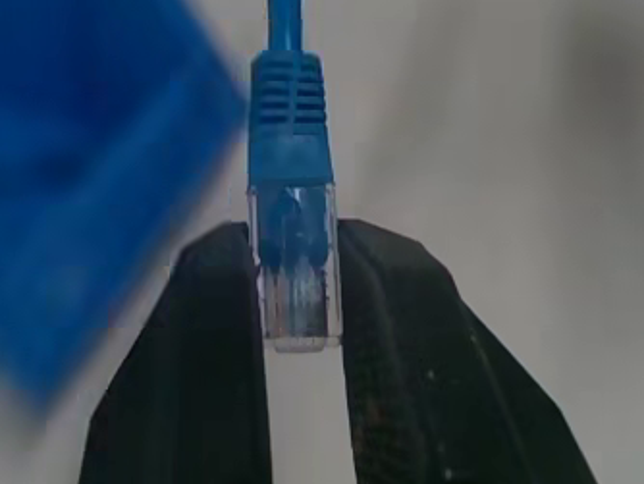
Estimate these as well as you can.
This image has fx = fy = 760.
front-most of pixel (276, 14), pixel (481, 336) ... pixel (481, 336)
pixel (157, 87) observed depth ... 22.5cm
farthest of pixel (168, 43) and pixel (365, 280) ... pixel (168, 43)
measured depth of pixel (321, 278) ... 9.3cm
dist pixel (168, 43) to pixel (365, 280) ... 15.7cm
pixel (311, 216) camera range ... 9.5cm
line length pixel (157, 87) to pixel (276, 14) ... 11.8cm
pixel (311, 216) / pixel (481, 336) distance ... 3.0cm
